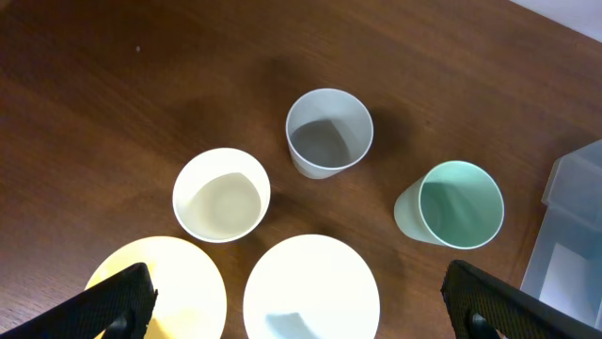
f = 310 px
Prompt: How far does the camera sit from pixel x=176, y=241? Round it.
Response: 28 cm

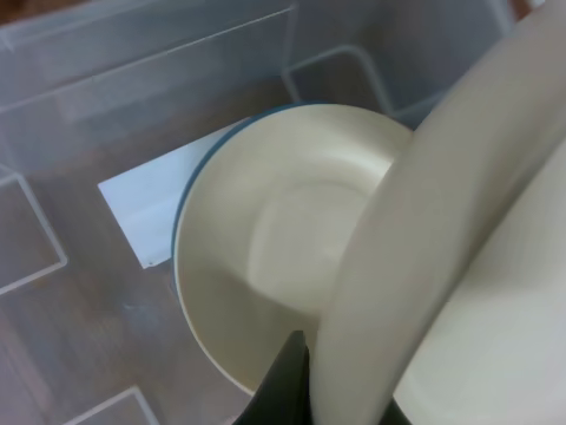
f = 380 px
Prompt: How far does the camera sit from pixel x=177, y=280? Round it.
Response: 24 cm

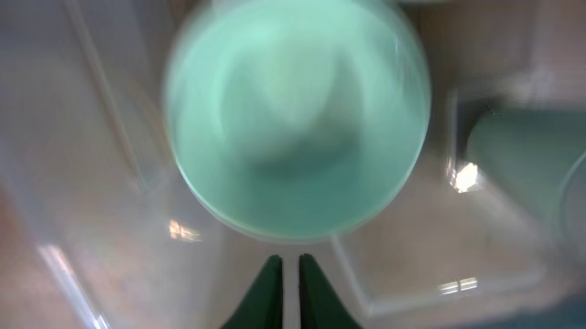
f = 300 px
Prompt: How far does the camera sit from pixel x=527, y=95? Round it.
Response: 21 cm

